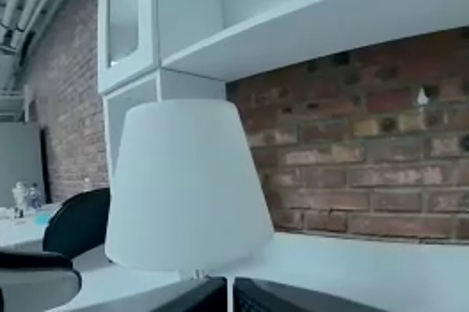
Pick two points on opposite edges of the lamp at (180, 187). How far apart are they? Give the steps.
Real size ≈ 16.3 cm
Endpoints: (112, 187), (260, 187)
Size in pixels = 260 - 112 = 148 px
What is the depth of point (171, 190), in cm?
25.7
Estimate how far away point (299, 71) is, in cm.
67.9
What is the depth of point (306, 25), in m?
0.41
